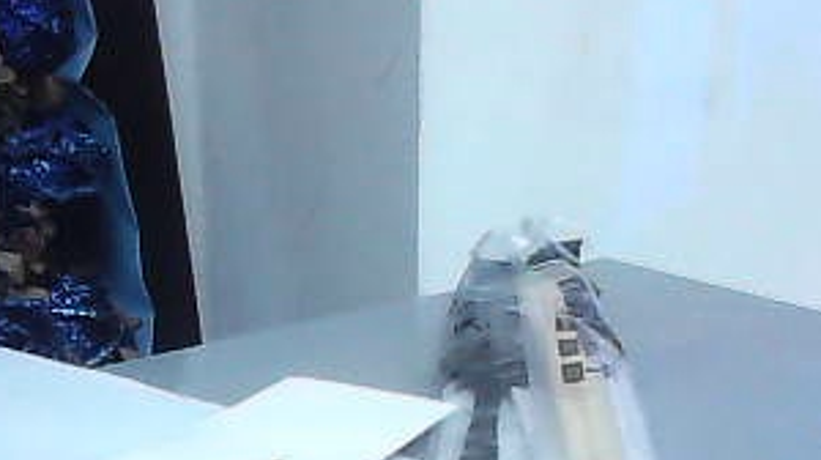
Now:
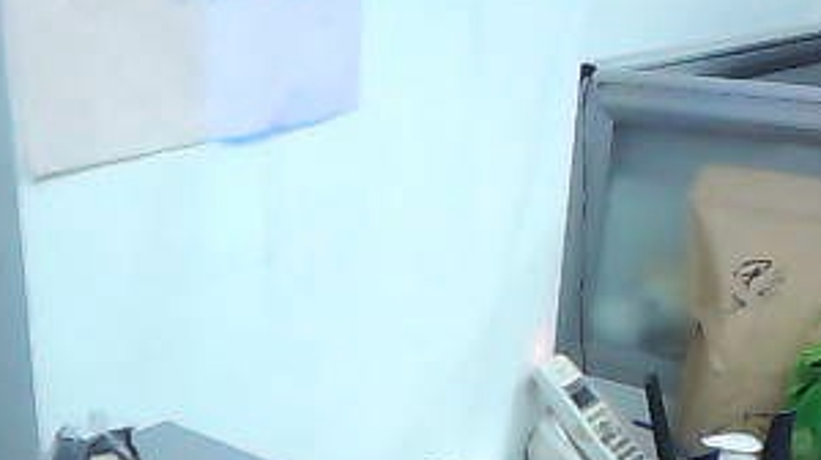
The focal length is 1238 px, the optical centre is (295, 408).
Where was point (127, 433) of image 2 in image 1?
[575, 248]
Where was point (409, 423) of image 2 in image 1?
out of view
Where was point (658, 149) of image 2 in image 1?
out of view
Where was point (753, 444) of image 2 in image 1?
out of view
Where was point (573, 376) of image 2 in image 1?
out of view
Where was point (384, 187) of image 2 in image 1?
out of view
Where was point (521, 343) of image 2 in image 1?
out of view
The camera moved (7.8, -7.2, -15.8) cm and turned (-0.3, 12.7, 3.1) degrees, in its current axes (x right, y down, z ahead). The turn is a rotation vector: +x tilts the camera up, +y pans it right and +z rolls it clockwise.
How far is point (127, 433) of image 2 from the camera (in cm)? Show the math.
Match in image 1: (575, 248)
Lens distortion: small
With the camera's turn undone = (575, 248) rotated by (0.3, -12.7, -3.1) degrees = (287, 238)
Disparity in y = 238 - 433 = -195 px
Pixels from centre = 238 - 408 = -170 px
Depth = (focal length × move down - pixels from centre × move ahead) / disparity = (1238 × (-7.2) - (-170) × (-15.8)) / (-195) = (-8913.6 - 2686) / (-195) = -11599.6 / (-195) = 59.5 cm
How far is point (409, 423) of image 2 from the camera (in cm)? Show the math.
Match in image 1: out of view, so can't triangulate
Estimated depth ≈ 103.6 cm
